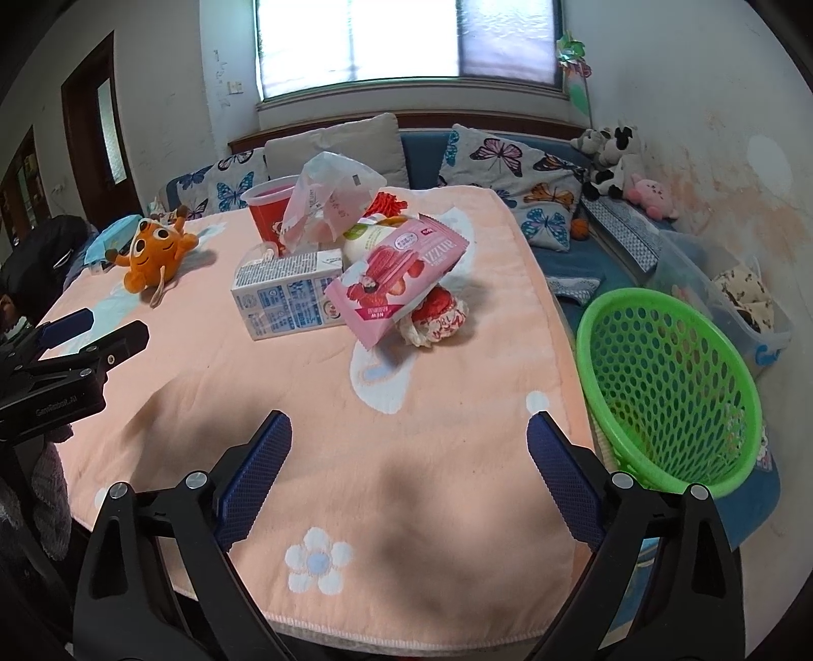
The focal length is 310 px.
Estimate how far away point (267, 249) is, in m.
0.350
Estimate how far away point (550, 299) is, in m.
0.319
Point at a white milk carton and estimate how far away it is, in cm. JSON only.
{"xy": [288, 296], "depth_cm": 26.7}
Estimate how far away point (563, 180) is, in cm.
106.2
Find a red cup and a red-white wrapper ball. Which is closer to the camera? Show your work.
Red cup: at (269, 213), depth ≈ 32.1 cm
Red-white wrapper ball: at (437, 317), depth ≈ 25.5 cm
Depths: 25.5 < 32.1
Closer: red-white wrapper ball
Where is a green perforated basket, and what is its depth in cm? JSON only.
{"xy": [664, 387], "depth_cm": 34.3}
